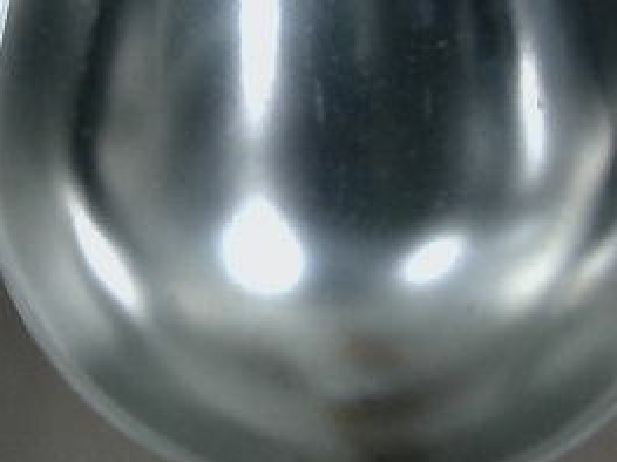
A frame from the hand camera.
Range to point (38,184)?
~15.9 centimetres
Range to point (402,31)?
~16.7 centimetres
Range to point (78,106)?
~16.4 centimetres
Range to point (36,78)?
~16.4 centimetres
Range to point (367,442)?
~14.2 centimetres
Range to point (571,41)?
~17.2 centimetres
